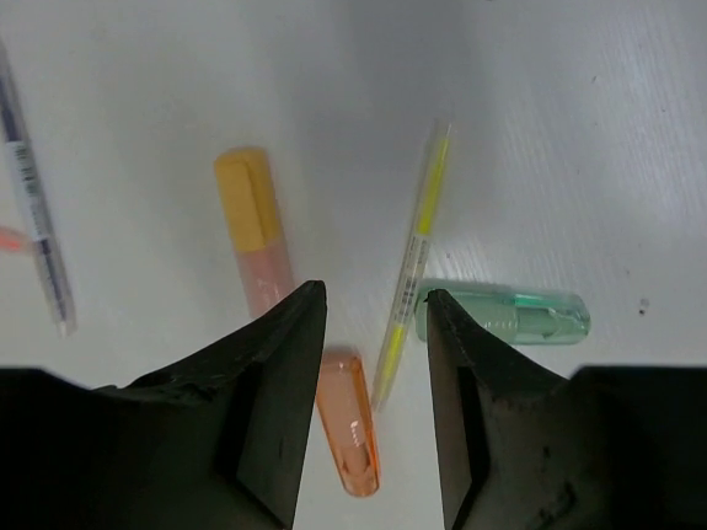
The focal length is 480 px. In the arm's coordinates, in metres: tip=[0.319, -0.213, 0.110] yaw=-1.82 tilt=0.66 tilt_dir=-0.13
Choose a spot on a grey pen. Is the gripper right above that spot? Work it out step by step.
Grey pen: pixel (31, 202)
Going straight down, the gripper lands at: (398, 235)
Offset right in the picture ≈ -0.183 m
Offset up in the picture ≈ 0.014 m
Picture right, in the arm's axes = (cos(yaw), sin(yaw)) = (cos(-1.82), sin(-1.82)) = (-0.247, -0.969)
Picture up, in the arm's axes = (-sin(yaw), cos(yaw)) = (0.969, -0.247)
Move = offset right × picture right + offset up × picture up = -0.183 × (-0.247, -0.969) + 0.014 × (0.969, -0.247) = (0.059, 0.174) m
Target = tip + move = (0.319, -0.213) + (0.059, 0.174) = (0.378, -0.039) m
Length of the move = √(0.059² + 0.174²) = 0.184 m
Lined up (within 0.02 m)? 0.184 ≥ 0.02, so no
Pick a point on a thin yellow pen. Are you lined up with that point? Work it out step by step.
Thin yellow pen: pixel (412, 257)
Going straight down, the gripper lands at: (398, 235)
Offset right in the picture ≈ 0.007 m
Offset up in the picture ≈ -0.012 m
Picture right, in the arm's axes = (cos(yaw), sin(yaw)) = (cos(-1.82), sin(-1.82)) = (-0.247, -0.969)
Picture up, in the arm's axes = (-sin(yaw), cos(yaw)) = (0.969, -0.247)
Move = offset right × picture right + offset up × picture up = 0.007 × (-0.247, -0.969) + (-0.012) × (0.969, -0.247) = (-0.013, -0.004) m
Target = tip + move = (0.319, -0.213) + (-0.013, -0.004) = (0.306, -0.217) m
Length of the move = √((-0.013)² + (-0.004)²) = 0.014 m
Lined up (within 0.02 m)? 0.014 < 0.02, so yes
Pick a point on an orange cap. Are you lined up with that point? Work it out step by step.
Orange cap: pixel (252, 233)
Going straight down, the gripper lands at: (398, 235)
Offset right in the picture ≈ -0.067 m
Offset up in the picture ≈ 0.003 m
Picture right, in the arm's axes = (cos(yaw), sin(yaw)) = (cos(-1.82), sin(-1.82)) = (-0.247, -0.969)
Picture up, in the arm's axes = (-sin(yaw), cos(yaw)) = (0.969, -0.247)
Move = offset right × picture right + offset up × picture up = -0.067 × (-0.247, -0.969) + 0.003 × (0.969, -0.247) = (0.019, 0.064) m
Target = tip + move = (0.319, -0.213) + (0.019, 0.064) = (0.338, -0.149) m
Length of the move = √(0.019² + 0.064²) = 0.067 m
Lined up (within 0.02 m)? 0.067 ≥ 0.02, so no
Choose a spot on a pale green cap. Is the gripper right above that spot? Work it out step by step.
Pale green cap: pixel (504, 312)
Going straight down, the gripper lands at: (398, 235)
Offset right in the picture ≈ 0.052 m
Offset up in the picture ≈ -0.035 m
Picture right, in the arm's axes = (cos(yaw), sin(yaw)) = (cos(-1.82), sin(-1.82)) = (-0.247, -0.969)
Picture up, in the arm's axes = (-sin(yaw), cos(yaw)) = (0.969, -0.247)
Move = offset right × picture right + offset up × picture up = 0.052 × (-0.247, -0.969) + (-0.035) × (0.969, -0.247) = (-0.047, -0.042) m
Target = tip + move = (0.319, -0.213) + (-0.047, -0.042) = (0.272, -0.255) m
Length of the move = √((-0.047)² + (-0.042)²) = 0.063 m
Lined up (within 0.02 m)? 0.063 ≥ 0.02, so no
